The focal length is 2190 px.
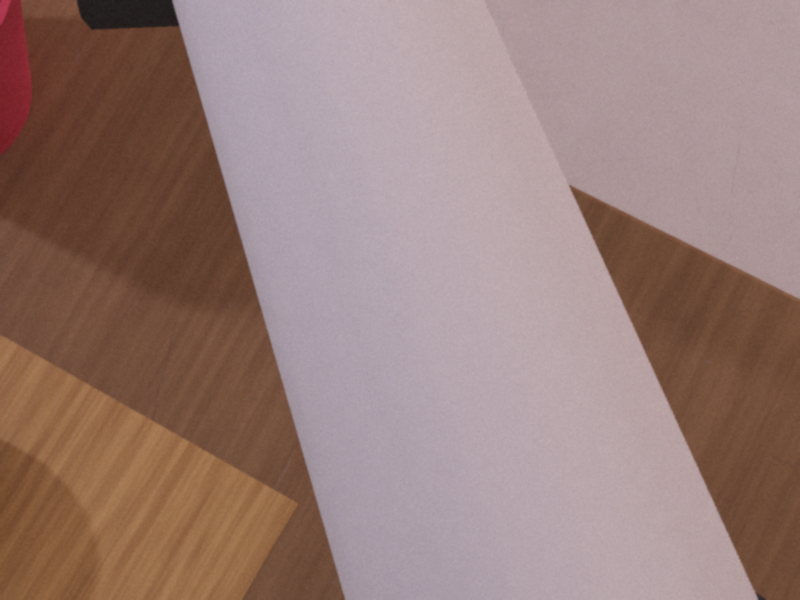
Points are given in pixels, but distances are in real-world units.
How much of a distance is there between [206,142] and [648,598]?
445mm

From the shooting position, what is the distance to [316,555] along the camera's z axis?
0.778 metres

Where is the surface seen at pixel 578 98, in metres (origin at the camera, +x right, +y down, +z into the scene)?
(0.139, -0.157, 1.699)

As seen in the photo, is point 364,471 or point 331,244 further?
point 331,244

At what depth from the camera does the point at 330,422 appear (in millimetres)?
467

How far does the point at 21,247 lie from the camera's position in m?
0.809

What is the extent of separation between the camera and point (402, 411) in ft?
1.474

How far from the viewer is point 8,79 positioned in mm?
759

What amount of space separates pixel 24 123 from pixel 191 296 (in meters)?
0.093

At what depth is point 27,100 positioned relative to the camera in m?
0.811

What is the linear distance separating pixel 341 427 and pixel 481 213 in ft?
0.190

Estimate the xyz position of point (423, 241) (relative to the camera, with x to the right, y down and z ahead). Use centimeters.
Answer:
(0.5, -1.3, 47.6)

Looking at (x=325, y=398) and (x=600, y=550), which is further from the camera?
(x=325, y=398)

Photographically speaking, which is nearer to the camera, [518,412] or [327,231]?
[518,412]

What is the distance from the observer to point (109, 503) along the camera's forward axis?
30.82 inches

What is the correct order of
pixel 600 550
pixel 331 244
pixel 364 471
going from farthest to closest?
pixel 331 244 > pixel 364 471 > pixel 600 550

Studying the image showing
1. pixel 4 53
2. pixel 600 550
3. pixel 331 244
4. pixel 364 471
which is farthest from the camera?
pixel 4 53

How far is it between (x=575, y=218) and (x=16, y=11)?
29.7 centimetres

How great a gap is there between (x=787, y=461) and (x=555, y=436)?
37.1 centimetres

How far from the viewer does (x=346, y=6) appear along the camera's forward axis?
0.535 m

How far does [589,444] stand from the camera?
43.4 cm

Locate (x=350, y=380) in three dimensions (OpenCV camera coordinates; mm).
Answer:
(-10, 17, 463)

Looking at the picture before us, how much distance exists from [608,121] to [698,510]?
127.6 centimetres
